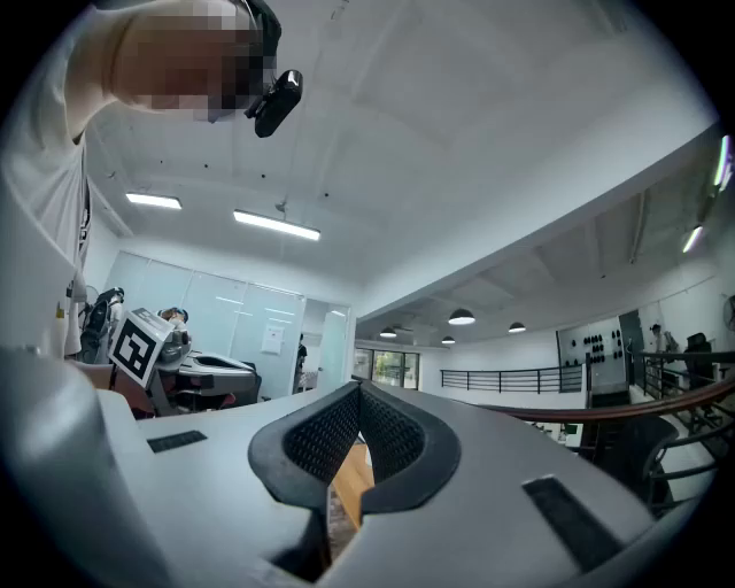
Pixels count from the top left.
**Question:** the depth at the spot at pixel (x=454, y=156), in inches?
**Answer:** 71.2

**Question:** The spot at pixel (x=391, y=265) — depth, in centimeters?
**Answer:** 289.3

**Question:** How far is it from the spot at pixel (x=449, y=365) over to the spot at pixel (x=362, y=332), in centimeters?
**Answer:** 481.5

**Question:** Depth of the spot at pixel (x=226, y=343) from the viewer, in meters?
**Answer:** 2.444

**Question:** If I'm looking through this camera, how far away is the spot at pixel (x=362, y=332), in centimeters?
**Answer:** 622.1

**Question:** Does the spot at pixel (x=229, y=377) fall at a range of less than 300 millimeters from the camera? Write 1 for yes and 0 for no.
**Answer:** 1

